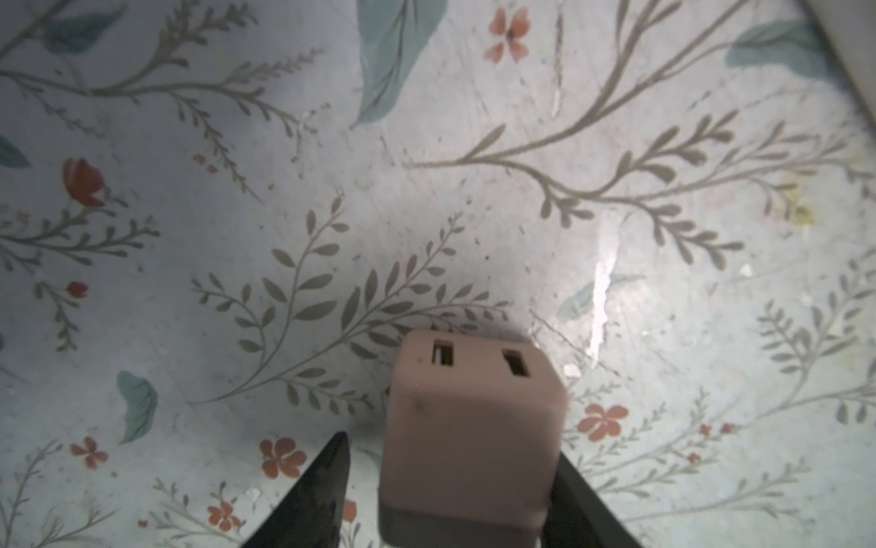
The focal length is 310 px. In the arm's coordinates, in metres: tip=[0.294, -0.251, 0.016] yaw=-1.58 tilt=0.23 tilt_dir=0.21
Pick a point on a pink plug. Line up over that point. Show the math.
Pink plug: pixel (474, 427)
Going straight down, the gripper lands at: (436, 452)
Offset right in the picture ~ 0.009 m
Offset up in the picture ~ 0.026 m
Picture right, in the arm's axes = (cos(yaw), sin(yaw)) = (cos(-1.58), sin(-1.58)) = (-0.009, -1.000)
Picture up, in the arm's axes = (-sin(yaw), cos(yaw)) = (1.000, -0.009)
Move = offset right * picture right + offset up * picture up = 0.009 * (-0.009, -1.000) + 0.026 * (1.000, -0.009) = (0.026, -0.009) m
New position = tip + move = (0.294, -0.251) + (0.026, -0.009) = (0.320, -0.260) m
Distance to move = sqrt(0.026**2 + (-0.009)**2) = 0.028 m
Lined up before moving (within 0.02 m)? 0.028 >= 0.02, so no
